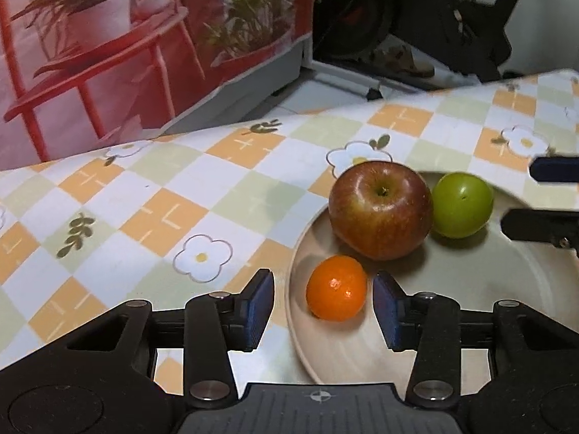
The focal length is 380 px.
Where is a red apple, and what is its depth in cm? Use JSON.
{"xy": [381, 204], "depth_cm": 22.0}
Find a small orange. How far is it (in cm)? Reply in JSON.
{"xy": [335, 286], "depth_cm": 20.8}
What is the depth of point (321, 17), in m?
1.250
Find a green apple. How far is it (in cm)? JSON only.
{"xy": [462, 197], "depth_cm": 24.2}
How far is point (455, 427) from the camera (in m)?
0.050
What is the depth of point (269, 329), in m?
0.224
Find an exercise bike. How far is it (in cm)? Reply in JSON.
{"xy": [361, 5], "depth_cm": 115.8}
